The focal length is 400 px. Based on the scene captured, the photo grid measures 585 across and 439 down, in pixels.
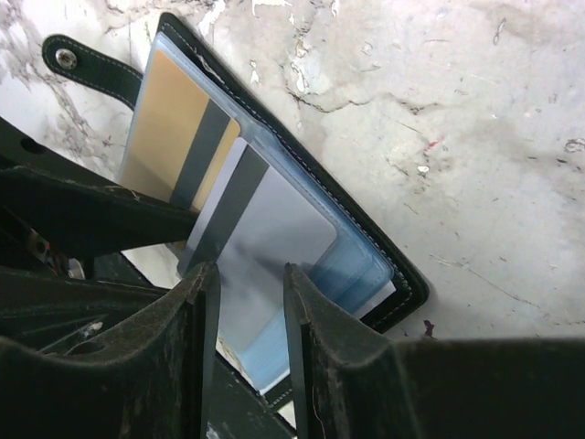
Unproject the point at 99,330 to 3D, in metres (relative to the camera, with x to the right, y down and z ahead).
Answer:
(-0.073, 0.042, 0.143)

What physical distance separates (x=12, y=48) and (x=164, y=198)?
0.850ft

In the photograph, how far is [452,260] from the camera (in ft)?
0.394

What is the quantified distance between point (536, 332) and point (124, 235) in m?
0.160

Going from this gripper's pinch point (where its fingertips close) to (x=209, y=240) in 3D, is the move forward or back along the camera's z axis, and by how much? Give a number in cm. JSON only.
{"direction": "forward", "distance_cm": 3.2}

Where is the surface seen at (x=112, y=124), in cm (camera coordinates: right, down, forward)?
(-11.1, -5.9, 23.8)

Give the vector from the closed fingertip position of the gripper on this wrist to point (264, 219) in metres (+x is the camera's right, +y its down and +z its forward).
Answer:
(0.005, -0.020, 0.008)

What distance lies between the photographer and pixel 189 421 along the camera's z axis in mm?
92

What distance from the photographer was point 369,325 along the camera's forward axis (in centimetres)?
13.8

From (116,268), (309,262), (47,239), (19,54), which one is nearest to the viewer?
(309,262)

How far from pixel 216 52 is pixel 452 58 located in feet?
0.318

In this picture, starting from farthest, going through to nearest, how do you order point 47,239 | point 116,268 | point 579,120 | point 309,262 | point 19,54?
point 19,54
point 116,268
point 47,239
point 309,262
point 579,120

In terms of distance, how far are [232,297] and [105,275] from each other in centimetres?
17.3

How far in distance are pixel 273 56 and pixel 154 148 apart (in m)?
0.082

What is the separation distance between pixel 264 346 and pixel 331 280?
5.7 centimetres

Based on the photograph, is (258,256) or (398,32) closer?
(398,32)

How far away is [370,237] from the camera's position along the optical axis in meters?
0.133

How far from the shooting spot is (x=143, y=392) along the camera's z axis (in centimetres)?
5.9

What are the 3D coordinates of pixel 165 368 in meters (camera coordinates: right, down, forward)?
(-0.023, 0.027, 0.071)

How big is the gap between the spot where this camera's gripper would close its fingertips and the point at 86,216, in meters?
0.079

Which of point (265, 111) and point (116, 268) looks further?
point (116, 268)

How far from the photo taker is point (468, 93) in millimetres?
106

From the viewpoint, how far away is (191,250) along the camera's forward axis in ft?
0.624

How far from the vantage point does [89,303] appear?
133 mm

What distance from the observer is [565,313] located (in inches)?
4.10

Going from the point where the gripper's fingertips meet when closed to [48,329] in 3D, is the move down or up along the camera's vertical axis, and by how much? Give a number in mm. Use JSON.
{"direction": "down", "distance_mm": 19}

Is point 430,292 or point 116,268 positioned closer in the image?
point 430,292
